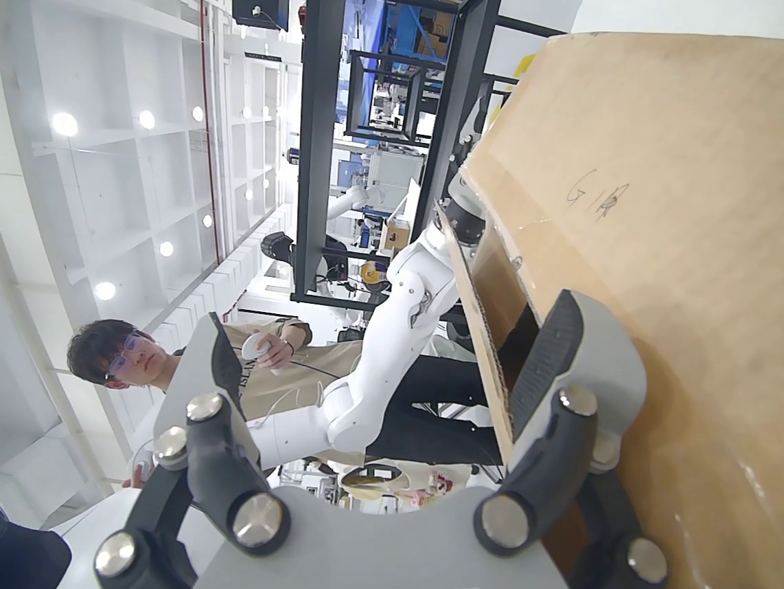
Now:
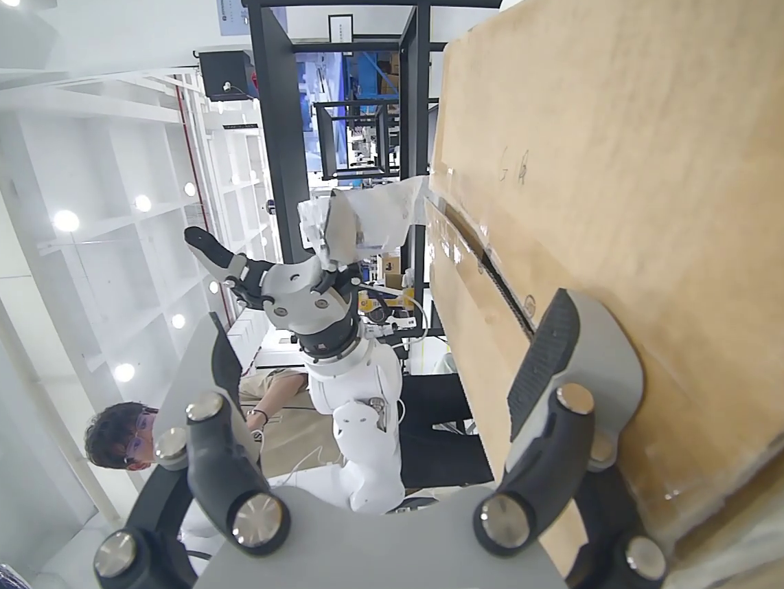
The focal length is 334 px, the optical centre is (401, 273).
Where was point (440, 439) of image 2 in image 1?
[416, 417]
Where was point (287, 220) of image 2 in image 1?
[310, 175]
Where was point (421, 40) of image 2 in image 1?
[488, 12]
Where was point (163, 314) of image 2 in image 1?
[152, 239]
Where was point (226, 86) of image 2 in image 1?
[255, 10]
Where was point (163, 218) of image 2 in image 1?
[166, 140]
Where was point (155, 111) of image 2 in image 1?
[174, 23]
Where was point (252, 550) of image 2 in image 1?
on the gripper
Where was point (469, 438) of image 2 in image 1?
[442, 421]
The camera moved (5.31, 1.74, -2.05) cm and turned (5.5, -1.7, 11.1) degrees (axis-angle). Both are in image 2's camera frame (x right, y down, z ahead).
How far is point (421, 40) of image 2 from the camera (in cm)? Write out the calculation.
Match in image 1: (488, 12)
Lens distortion: too large to triangulate
Depth ~ 67.6 cm
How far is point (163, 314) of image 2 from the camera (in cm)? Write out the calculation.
Match in image 1: (152, 239)
Lens distortion: small
Without the rotation = (152, 239) rotated by (-5.5, 1.7, -11.1) degrees = (168, 318)
Disparity in x = 168 - 163 = 5 px, too small to triangulate
Depth ~ 413.3 cm
